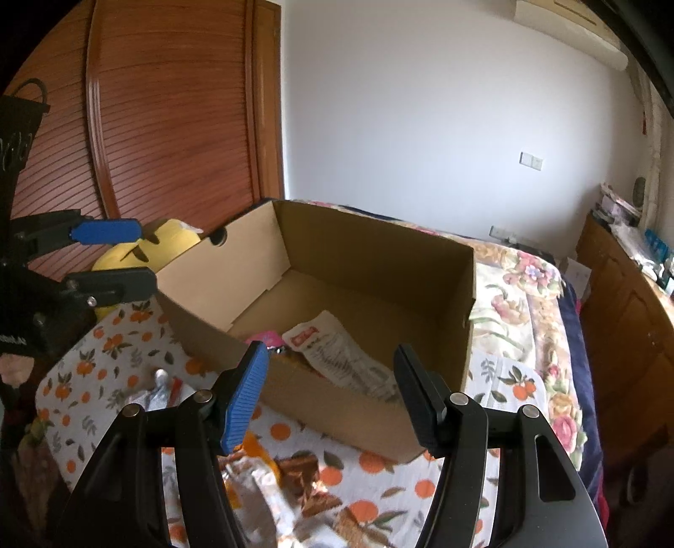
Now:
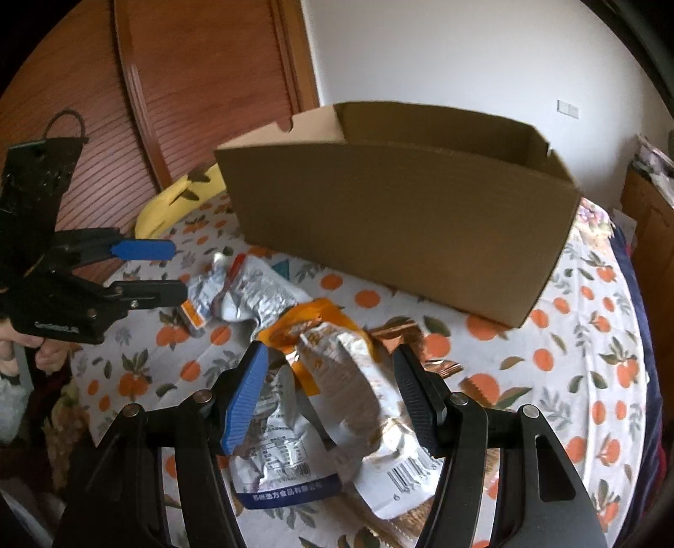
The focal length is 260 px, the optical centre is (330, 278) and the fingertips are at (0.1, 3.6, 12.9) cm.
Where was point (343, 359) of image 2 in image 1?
[255, 491]
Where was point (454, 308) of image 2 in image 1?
[351, 446]
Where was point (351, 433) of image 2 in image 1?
[261, 537]
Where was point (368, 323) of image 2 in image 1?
[279, 454]
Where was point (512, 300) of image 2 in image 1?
[402, 442]
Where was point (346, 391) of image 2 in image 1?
[256, 513]
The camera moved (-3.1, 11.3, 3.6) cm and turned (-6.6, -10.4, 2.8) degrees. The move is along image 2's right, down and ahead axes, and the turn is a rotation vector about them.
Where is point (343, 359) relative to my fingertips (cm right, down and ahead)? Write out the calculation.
Match in image 1: (255, 491)
Lens distortion: too large to triangulate
Depth by eye ≈ 15.2 cm
Right of the camera ≈ 0.8 cm
Down from the camera ≈ 4.9 cm
From the fingertips = (right, down, depth) − fingertips = (0.8, 4.9, 15.2) − (0.1, 3.6, 12.9) = (0.7, 1.3, 2.3) cm
Between the fingers? no
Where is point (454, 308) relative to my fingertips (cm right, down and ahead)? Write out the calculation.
Match in image 1: (351, 446)
Lens distortion: too large to triangulate
Depth by eye ≈ 19.3 cm
Right of the camera ≈ 10.1 cm
Down from the camera ≈ 2.5 cm
From the fingertips = (right, down, depth) − fingertips = (10.1, 2.5, 19.3) − (0.1, 3.6, 12.9) = (10.0, -1.1, 6.4) cm
Between the fingers? no
